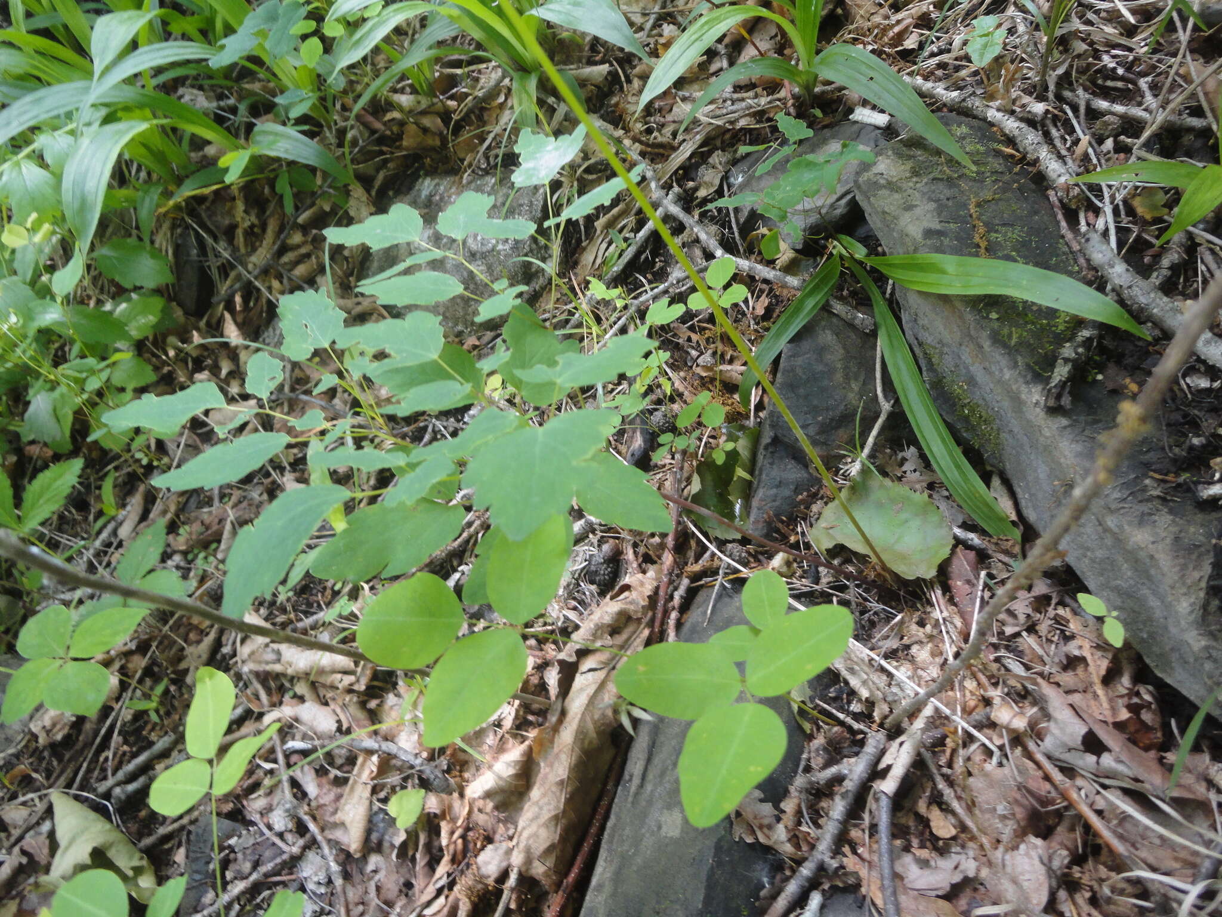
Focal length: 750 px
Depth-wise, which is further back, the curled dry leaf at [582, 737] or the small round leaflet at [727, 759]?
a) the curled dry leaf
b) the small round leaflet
a)
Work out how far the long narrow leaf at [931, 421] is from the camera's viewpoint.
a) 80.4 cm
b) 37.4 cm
b)
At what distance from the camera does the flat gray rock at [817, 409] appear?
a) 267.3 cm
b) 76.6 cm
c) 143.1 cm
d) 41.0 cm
d)
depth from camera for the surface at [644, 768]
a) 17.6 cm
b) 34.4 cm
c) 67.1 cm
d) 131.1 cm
b)
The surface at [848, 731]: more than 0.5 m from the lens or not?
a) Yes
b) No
b)
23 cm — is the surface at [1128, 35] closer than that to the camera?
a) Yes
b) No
b)
